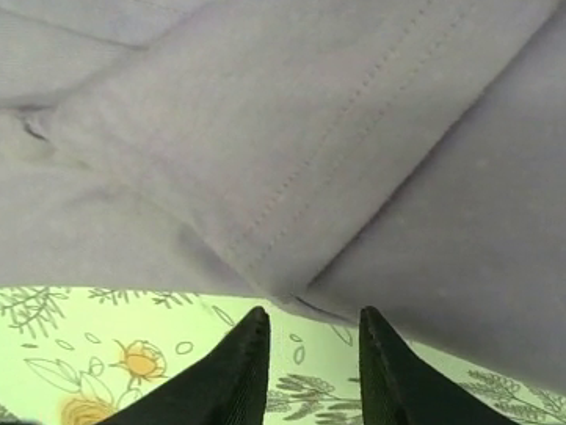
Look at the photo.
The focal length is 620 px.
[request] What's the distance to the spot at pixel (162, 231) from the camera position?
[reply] 7.5 inches
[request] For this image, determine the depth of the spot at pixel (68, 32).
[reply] 6.8 inches
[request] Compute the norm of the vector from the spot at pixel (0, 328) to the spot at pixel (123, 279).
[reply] 2.9 inches
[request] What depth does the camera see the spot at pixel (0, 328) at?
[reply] 9.8 inches
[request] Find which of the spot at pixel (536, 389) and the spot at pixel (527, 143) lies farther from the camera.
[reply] the spot at pixel (536, 389)
